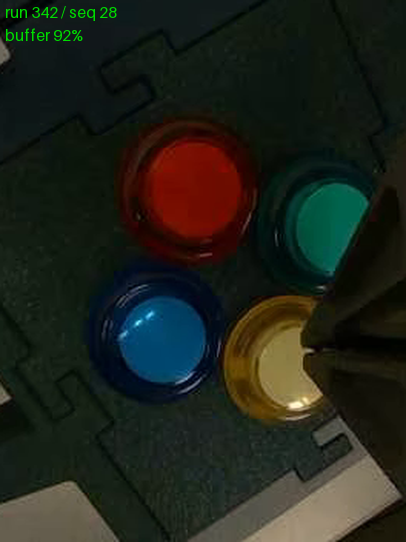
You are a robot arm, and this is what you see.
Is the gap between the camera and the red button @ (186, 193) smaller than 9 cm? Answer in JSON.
{"estimate": false}
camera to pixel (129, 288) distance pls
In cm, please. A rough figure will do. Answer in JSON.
{"estimate_cm": 15}
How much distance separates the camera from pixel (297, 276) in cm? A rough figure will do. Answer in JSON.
{"estimate_cm": 16}
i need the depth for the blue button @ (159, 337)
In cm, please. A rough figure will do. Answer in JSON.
{"estimate_cm": 15}
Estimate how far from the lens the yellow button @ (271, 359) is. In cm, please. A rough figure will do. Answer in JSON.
{"estimate_cm": 16}
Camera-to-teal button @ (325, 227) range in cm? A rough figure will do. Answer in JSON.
{"estimate_cm": 15}
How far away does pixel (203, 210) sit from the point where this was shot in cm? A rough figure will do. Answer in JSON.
{"estimate_cm": 15}
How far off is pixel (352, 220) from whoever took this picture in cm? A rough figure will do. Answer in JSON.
{"estimate_cm": 16}
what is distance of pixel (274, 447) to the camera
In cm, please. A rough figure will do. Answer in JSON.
{"estimate_cm": 16}
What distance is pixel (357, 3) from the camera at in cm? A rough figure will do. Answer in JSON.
{"estimate_cm": 16}
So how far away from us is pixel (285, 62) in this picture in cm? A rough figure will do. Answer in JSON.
{"estimate_cm": 16}
